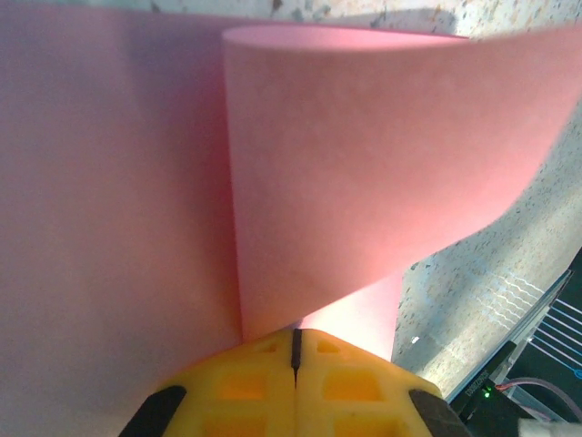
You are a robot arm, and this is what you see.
**Camera-to-paper near (364, 155) range?
(A) 3 in
(B) 1 in**
A

**Does the spot at pixel (321, 157) sit beyond the 5 in mark from the camera?
(A) No
(B) Yes**
A

**Let me know the depth of the spot at pixel (356, 215).
(A) 6 in
(B) 10 in
(C) 16 in
(D) 4 in**
D

**Please tell me the depth of the spot at pixel (255, 371) as seen from the camera.
(A) 4 in
(B) 3 in**
B

**Determine whether the spot at pixel (326, 327) is positioned at a distance of less than 2.2 in from the camera.
(A) No
(B) Yes**
A

